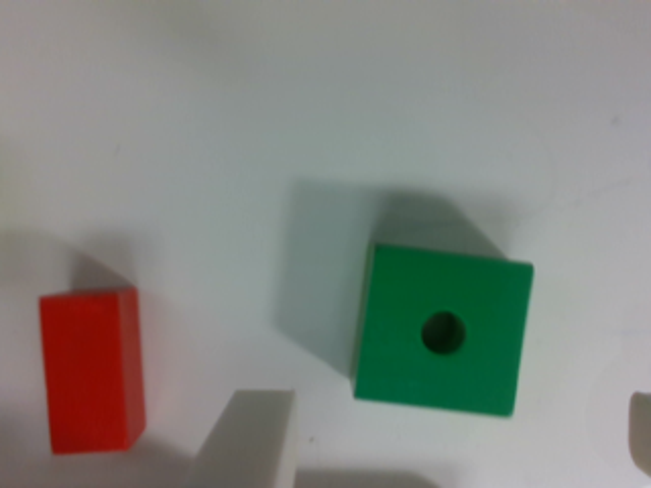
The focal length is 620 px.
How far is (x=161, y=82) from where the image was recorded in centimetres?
25.6

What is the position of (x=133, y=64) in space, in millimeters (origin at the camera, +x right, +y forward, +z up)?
(-79, 256, 73)

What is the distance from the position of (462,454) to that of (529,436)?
0.096 feet

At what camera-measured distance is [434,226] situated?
0.26m

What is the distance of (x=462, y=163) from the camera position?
0.26 m

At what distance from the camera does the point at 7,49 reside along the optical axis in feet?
0.84

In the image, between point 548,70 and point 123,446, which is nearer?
point 123,446

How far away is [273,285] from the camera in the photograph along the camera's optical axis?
260 mm

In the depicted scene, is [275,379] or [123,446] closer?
[123,446]

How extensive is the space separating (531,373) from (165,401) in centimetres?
15.4

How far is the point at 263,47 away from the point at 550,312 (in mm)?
162

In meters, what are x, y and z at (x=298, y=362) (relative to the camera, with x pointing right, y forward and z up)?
(-0.012, 0.261, -0.051)

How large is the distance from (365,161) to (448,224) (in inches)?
1.72

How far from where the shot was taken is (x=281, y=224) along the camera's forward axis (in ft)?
0.85

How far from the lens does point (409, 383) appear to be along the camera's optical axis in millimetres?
231

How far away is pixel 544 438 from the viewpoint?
265 mm

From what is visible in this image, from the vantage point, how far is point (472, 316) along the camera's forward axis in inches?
9.08

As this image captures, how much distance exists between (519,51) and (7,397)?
0.836 feet

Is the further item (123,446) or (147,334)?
(147,334)

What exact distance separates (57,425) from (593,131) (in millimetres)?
240

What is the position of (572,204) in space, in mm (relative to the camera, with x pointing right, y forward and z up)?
(103, 262, 16)
